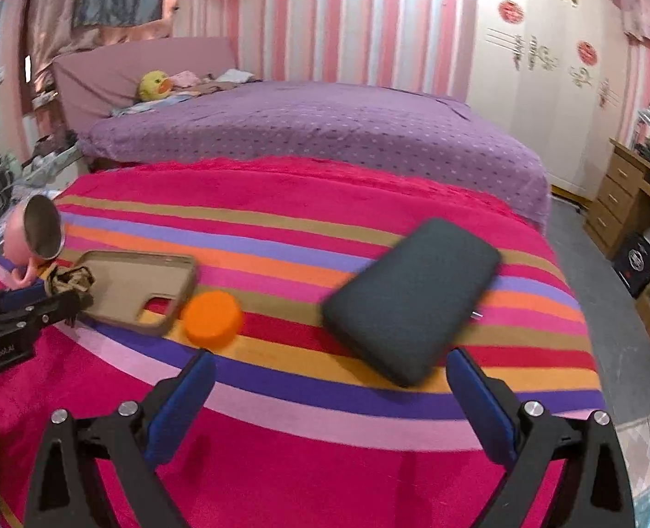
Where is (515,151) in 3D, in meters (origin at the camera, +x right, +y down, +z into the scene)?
(0.612, -0.365, 0.709)

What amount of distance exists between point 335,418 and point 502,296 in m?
0.158

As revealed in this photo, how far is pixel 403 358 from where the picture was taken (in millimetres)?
145

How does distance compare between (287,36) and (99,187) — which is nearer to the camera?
(99,187)

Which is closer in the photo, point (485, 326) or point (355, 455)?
point (355, 455)

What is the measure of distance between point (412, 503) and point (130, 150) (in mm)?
1353

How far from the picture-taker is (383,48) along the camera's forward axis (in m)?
1.991

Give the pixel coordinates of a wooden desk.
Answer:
[642, 204]

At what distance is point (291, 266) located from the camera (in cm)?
21.2

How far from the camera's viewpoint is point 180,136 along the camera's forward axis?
865mm

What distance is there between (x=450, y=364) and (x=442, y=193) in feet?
0.822

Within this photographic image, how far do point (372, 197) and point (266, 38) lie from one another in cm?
289.0

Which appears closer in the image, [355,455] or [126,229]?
[355,455]

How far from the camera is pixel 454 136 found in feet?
2.441

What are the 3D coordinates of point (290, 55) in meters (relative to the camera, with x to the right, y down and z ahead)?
(-0.340, -2.017, 2.191)

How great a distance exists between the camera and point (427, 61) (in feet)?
6.468

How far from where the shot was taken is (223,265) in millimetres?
210

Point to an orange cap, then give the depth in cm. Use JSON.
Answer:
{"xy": [212, 317], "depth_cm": 16.5}

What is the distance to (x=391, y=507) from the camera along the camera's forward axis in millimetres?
93

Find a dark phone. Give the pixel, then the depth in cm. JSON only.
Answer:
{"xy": [412, 300], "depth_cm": 17.3}
